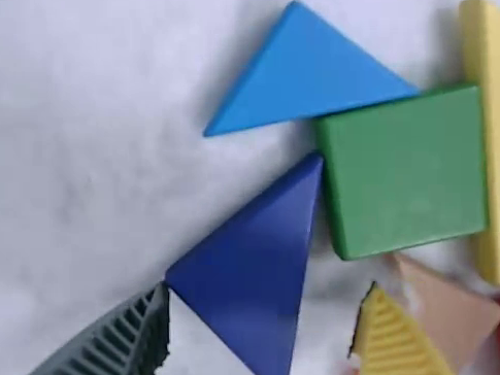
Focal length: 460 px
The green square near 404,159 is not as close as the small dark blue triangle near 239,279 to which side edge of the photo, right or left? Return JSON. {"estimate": "left"}
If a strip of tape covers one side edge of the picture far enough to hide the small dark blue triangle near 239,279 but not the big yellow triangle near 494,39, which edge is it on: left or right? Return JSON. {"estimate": "left"}
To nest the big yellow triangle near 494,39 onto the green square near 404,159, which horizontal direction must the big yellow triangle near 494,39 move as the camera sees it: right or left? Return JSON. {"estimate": "left"}
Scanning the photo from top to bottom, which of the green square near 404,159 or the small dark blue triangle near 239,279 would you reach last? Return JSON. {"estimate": "the small dark blue triangle"}
